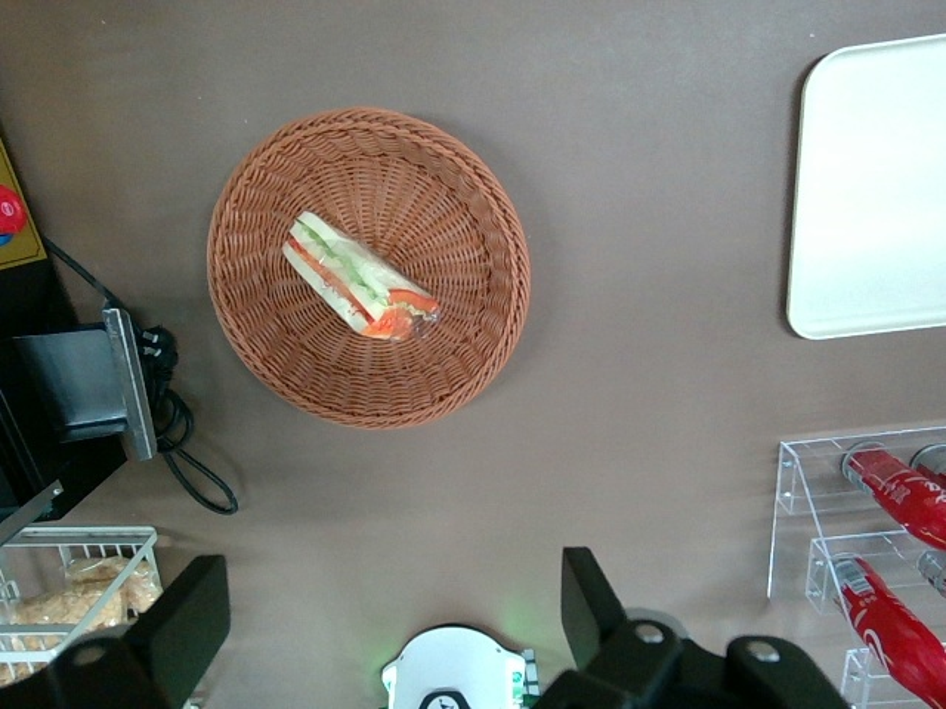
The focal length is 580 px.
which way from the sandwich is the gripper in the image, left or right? right
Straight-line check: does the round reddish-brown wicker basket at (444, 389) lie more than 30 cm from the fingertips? yes
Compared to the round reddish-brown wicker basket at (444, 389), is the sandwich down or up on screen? up
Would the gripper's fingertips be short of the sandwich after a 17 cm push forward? yes
